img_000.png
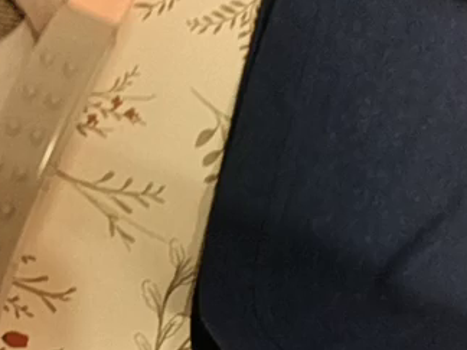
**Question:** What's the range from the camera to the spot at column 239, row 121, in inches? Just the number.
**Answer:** 6.9

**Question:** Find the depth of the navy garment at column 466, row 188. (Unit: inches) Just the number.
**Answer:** 8.0

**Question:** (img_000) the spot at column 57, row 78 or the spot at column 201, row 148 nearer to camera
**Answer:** spot at column 57, row 78

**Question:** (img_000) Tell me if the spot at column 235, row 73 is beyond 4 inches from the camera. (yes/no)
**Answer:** Yes.

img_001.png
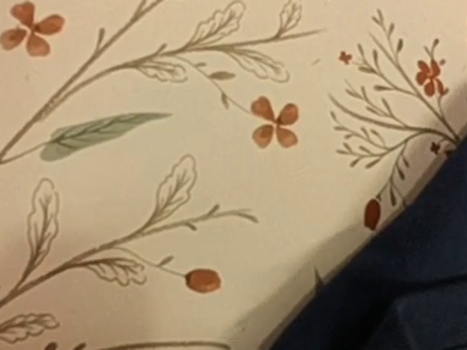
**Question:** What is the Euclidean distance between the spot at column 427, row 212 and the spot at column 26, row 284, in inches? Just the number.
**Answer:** 3.8

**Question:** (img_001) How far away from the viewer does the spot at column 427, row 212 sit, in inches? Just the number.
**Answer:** 4.6

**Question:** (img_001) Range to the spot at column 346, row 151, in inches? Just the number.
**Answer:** 5.0

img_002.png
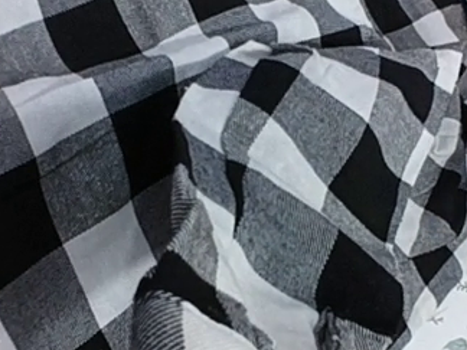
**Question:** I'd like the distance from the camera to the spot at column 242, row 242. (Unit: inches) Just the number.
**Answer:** 8.2

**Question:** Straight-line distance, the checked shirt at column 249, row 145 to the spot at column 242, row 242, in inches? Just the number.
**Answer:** 1.7

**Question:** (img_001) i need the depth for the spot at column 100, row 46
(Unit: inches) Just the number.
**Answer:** 4.2

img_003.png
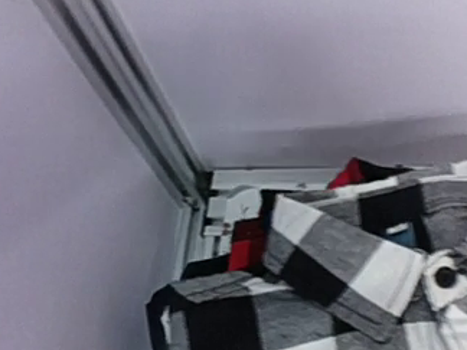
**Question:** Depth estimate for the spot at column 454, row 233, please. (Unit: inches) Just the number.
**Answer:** 9.7

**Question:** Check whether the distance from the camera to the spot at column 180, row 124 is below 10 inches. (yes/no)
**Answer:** No.

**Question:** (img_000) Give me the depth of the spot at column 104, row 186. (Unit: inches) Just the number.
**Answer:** 6.3

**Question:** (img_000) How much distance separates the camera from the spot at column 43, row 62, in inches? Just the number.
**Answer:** 3.2

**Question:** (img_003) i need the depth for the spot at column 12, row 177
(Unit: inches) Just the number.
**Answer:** 10.3

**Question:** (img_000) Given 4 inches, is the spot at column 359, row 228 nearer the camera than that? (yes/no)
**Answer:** No.

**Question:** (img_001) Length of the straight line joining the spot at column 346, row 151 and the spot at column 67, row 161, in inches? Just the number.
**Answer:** 2.8

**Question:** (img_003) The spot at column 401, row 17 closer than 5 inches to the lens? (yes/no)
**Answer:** No.

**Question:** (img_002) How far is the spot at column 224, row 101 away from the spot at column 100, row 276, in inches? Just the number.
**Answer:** 3.7

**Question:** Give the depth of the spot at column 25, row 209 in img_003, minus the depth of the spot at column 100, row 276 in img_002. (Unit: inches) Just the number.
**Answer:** 2.8

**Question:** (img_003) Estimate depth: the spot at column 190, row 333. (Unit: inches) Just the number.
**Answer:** 9.6

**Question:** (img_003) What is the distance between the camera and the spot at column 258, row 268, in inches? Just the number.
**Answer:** 11.8

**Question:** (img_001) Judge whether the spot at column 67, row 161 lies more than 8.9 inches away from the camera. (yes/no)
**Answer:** No.

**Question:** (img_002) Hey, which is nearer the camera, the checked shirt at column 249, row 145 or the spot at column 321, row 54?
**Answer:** checked shirt at column 249, row 145

